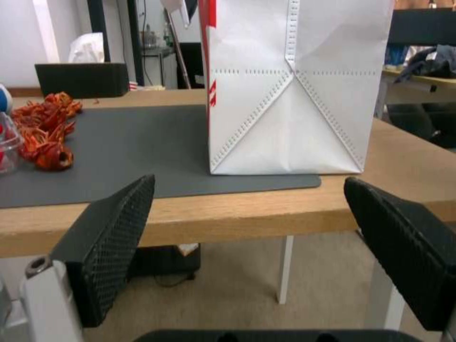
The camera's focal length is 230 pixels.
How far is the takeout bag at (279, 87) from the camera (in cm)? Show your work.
True size ≈ 20.0 cm
Opposite edges: (206, 87), (378, 87)
Size in the image = 378 − 206 = 172 px
Depth = focal length × true size ÷ size in the image = 230 × 20.0 ÷ 172 = 26.7 cm
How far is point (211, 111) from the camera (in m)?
0.269
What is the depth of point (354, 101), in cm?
27.4
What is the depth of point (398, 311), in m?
0.466
